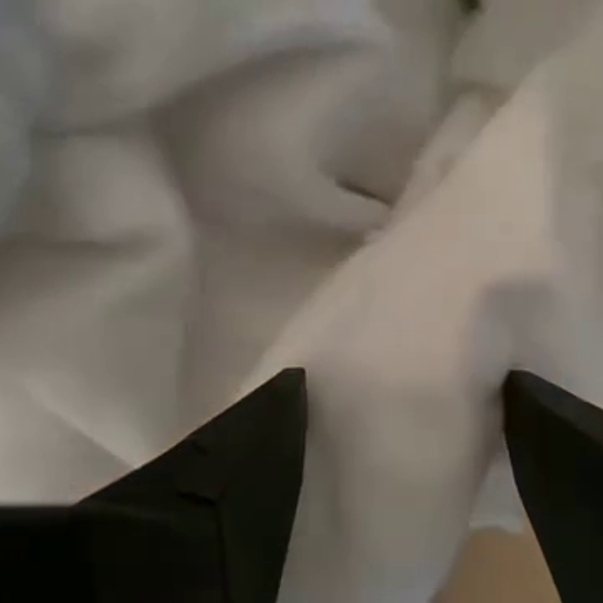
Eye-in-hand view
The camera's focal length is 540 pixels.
How should I move — left/right, up/down — so the gripper aims at the garment at (404, 386), in mm?
=> It needs 2 millimeters to the left and 4 millimeters up.
Quick one: depth of the garment at (404, 386), in mm?
=> Maybe 104 millimeters.
